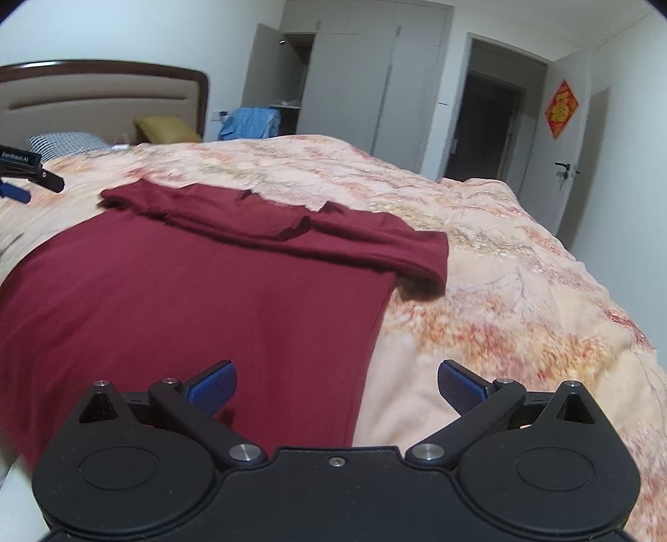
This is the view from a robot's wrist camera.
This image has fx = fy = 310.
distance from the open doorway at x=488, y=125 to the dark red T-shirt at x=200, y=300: 466.8 cm.
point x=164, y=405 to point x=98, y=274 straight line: 23.1 cm.
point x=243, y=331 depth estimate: 21.2 cm.
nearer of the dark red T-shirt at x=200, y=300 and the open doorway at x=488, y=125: The dark red T-shirt.
